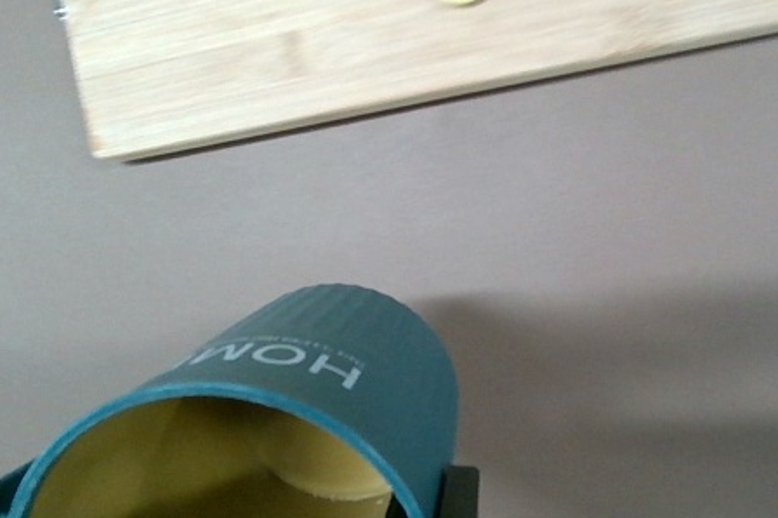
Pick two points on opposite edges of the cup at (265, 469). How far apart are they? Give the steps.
Real size ≈ 7.8 cm
Edges: (42, 455), (439, 480)
Size in pixels = √((439 − 42)² + (480 − 455)²) = 398 px
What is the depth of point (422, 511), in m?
0.13
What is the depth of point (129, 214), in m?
0.30
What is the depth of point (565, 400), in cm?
28.8
